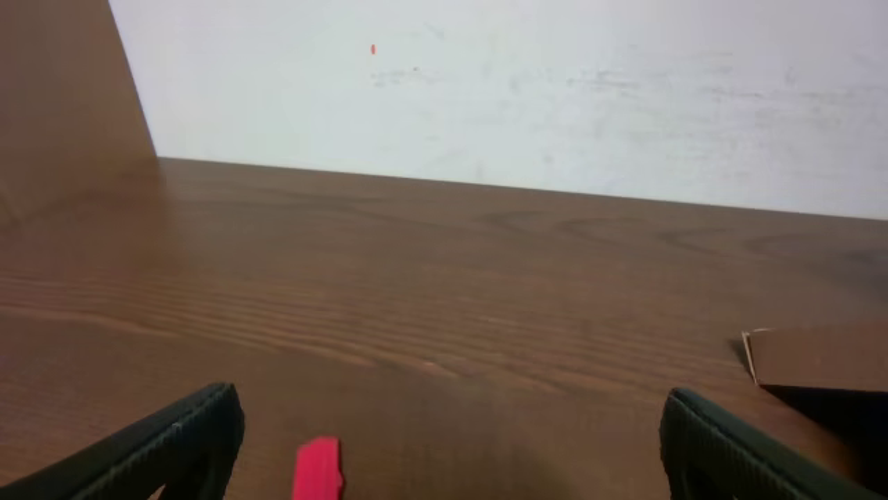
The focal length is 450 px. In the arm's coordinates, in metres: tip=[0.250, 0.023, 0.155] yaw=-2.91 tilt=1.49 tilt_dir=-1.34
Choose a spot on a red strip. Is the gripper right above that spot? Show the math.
Red strip: at (319, 478)
Spot straight below the gripper: below the image
Offset right in the image ≈ -0.067 m
Offset up in the image ≈ 0.083 m
Image right, in the arm's axes = (cos(yaw), sin(yaw)) = (cos(-2.91), sin(-2.91)) = (-0.973, -0.230)
Image up, in the arm's axes = (-sin(yaw), cos(yaw)) = (0.230, -0.973)
Move = offset right × image right + offset up × image up = -0.067 × (-0.973, -0.230) + 0.083 × (0.230, -0.973) = (0.084, -0.065) m
New position = tip + move = (0.250, 0.023) + (0.084, -0.065) = (0.334, -0.042) m
Distance to move = √(0.084² + (-0.065)²) = 0.106 m
Lined up (within 0.02 m)? 0.106 ≥ 0.02, so no
